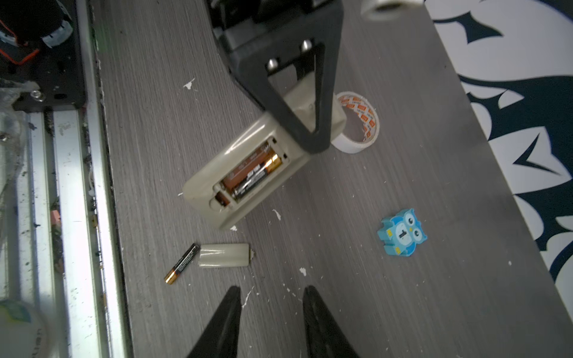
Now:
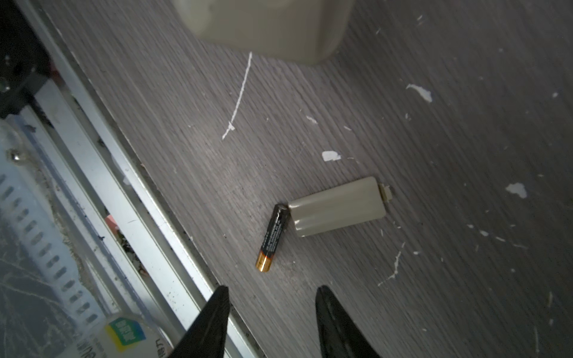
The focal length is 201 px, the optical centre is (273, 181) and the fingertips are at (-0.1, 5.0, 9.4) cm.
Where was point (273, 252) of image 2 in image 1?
[180, 272]
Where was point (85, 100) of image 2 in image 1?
[94, 133]
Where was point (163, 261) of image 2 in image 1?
[87, 260]
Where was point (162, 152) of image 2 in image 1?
[133, 186]
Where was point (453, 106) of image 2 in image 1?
[287, 225]
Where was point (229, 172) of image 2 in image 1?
[173, 215]
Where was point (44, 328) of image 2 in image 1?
out of view
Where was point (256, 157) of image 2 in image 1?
[193, 212]
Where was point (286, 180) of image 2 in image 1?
[204, 231]
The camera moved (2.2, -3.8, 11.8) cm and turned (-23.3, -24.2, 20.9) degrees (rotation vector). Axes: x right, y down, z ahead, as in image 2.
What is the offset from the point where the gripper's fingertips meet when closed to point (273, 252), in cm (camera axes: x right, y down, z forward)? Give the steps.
Same point in image 1: (180, 272)
Lens distortion: small, but non-square pixels can throw off triangulation
Estimated depth ≈ 13.4 cm
Right of the camera ≈ 0.0 cm
Down from the camera ≈ 4.4 cm
Offset = (right, down, depth) - fingertips = (0.0, 4.4, 13.4) - (-0.1, 5.0, 9.4) = (0.1, -0.6, 4.0) cm
Would closing now pinch that exact spot? no
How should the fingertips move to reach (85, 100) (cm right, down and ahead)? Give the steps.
Same point in image 1: (94, 133)
Lens distortion: small
Without the rotation = (94, 133) rotated by (23.3, 24.2, -20.9) degrees = (181, 108)
Disparity in x = 181 - 85 = 96 px
Pixels from centre = 181 - 273 = -92 px
Depth = (focal length × move right - pixels from centre × move ahead) / disparity = (201 × 2.2 - (-92) × 11.8) / 96 = (442.2 - (-1085.6)) / 96 = 1527.8 / 96 = 15.9 cm
Right of the camera ≈ -14.9 cm
Down from the camera ≈ -6.0 cm
Offset = (right, down, depth) - fingertips = (-14.9, -6.0, 15.9) - (-0.1, 5.0, 9.4) = (-14.8, -11.0, 6.5) cm
Would closing now pinch that exact spot? no
